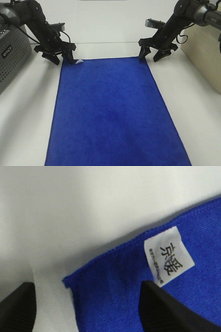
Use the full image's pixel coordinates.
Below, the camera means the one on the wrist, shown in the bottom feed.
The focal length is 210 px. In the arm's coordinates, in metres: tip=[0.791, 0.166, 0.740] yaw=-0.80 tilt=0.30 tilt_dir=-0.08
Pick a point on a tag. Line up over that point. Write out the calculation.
Tag: pixel (169, 257)
Going straight down, the gripper lands at: (82, 290)
Gap right in the image ≈ 0.055 m
Gap up in the image ≈ 0.021 m
Image right, in the arm's axes = (cos(yaw), sin(yaw)) = (cos(-0.80), sin(-0.80)) = (0.697, -0.717)
Image up, in the arm's axes = (-sin(yaw), cos(yaw)) = (0.717, 0.697)
Move = gap right · image right + gap up · image up = 0.055 · (0.697, -0.717) + 0.021 · (0.717, 0.697) = (0.053, -0.025) m
Target = tip + move = (0.791, 0.166) + (0.053, -0.025) = (0.844, 0.141) m
Length of the move = √(0.053² + (-0.025)²) = 0.059 m
Lined up before the move (within 0.02 m)? 0.059 ≥ 0.02, so no
